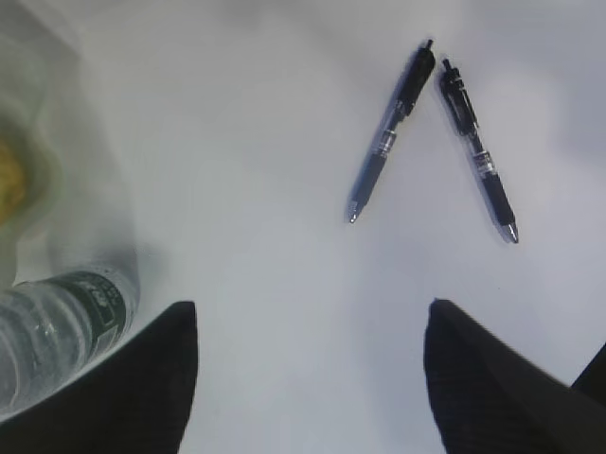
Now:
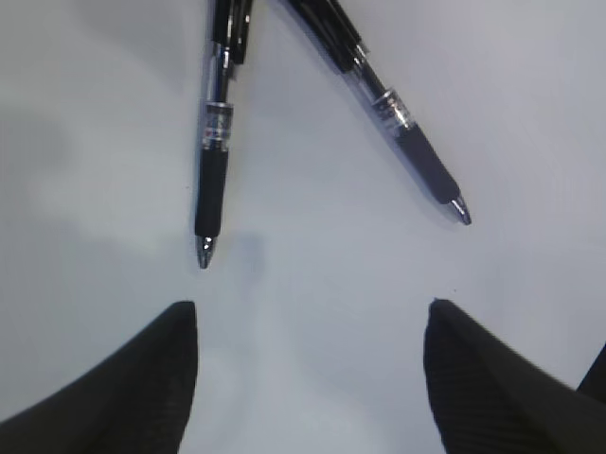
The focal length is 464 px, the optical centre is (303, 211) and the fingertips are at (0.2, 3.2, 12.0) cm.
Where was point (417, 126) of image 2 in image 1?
[497, 175]
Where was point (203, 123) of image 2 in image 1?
[378, 140]
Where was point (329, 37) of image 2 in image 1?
[459, 115]
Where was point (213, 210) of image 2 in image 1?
[367, 189]
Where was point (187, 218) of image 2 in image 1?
[349, 191]
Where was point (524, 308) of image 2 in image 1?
[541, 311]
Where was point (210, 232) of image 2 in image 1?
[362, 201]
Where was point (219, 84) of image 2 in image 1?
[392, 122]
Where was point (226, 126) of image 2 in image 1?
[391, 144]
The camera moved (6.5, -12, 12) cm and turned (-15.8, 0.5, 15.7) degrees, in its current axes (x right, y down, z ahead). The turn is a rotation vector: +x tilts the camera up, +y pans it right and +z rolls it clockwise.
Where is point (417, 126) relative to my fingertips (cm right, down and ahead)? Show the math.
Same point in image 1: (497, 175)
Lens distortion: small
Without the rotation = (497, 175) rotated by (15.8, -0.5, -15.7) degrees = (471, -14)
Shift in y = -14 - 126 = -140 px
Pixels from centre = -14 - 211 = -225 px
Depth = (focal length * move down - pixels from centre * move ahead) / shift = (464 * (-12) - (-225) * 12) / (-140) = (-5568 - (-2700)) / (-140) = -2868 / (-140) = 20.5 cm
Right of the camera = (x - centre x) * depth / focal length = (417 - 303) * 20.5 / 464 = 5.0 cm
Down from the camera = (y - centre y) * depth / focal length = (126 - 211) * 20.5 / 464 = -3.8 cm
Offset = (right, down, depth) - fingertips = (5.0, -3.8, 20.5) - (0.2, 3.2, 12.0) = (4.8, -7.0, 8.5) cm
Would the fingertips close on that exact spot? no
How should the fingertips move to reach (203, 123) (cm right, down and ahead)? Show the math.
Same point in image 1: (378, 140)
Lens distortion: small
Without the rotation = (378, 140) rotated by (15.8, -0.5, -15.7) degrees = (338, -18)
Shift in y = -18 - 123 = -141 px
Pixels from centre = -18 - 211 = -229 px
Depth = (focal length * move down - pixels from centre * move ahead) / shift = (464 * (-12) - (-229) * 12) / (-141) = (-5568 - (-2748)) / (-141) = -2820 / (-141) = 20.0 cm
Right of the camera = (x - centre x) * depth / focal length = (203 - 303) * 20.0 / 464 = -4.3 cm
Down from the camera = (y - centre y) * depth / focal length = (123 - 211) * 20.0 / 464 = -3.8 cm
Offset = (right, down, depth) - fingertips = (-4.3, -3.8, 20.0) - (0.2, 3.2, 12.0) = (-4.5, -7.0, 8.0) cm
Would the fingertips close on that exact spot? no
